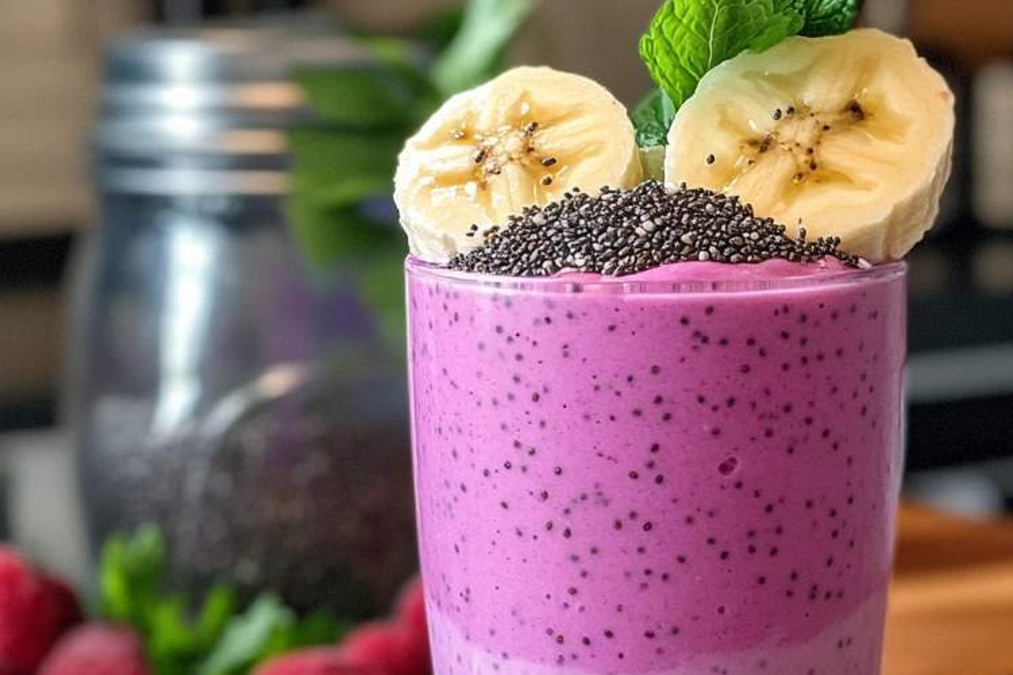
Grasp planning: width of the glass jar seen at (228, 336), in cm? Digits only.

7.7

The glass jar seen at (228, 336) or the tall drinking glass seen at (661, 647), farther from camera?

glass jar

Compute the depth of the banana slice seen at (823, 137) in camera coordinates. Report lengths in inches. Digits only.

19.5

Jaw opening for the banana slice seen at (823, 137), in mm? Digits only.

36

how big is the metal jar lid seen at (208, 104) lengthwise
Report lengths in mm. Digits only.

72

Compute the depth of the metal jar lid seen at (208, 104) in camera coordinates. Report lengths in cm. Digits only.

68.7

